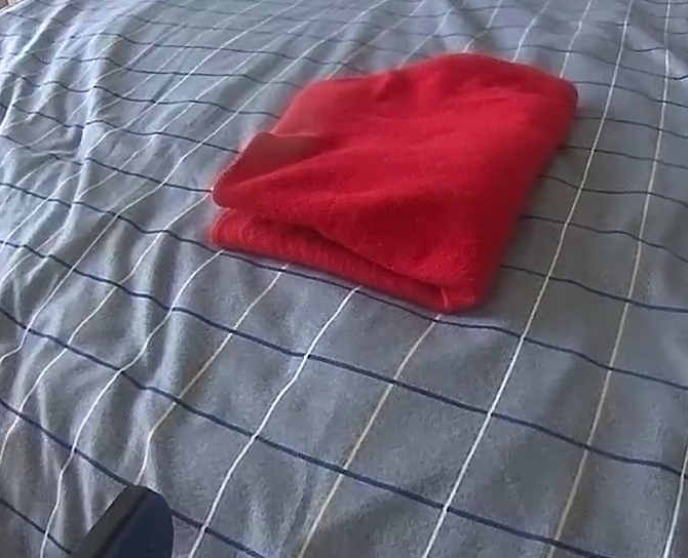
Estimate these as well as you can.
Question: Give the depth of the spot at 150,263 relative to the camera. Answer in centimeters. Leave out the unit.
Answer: 39.8

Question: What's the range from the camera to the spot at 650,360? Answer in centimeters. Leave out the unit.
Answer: 30.0

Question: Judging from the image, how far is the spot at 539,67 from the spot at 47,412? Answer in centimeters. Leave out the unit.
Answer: 48.6

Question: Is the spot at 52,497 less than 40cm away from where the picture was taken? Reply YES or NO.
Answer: YES.

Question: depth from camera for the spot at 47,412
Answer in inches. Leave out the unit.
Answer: 13.0

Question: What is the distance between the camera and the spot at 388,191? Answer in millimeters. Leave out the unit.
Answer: 355

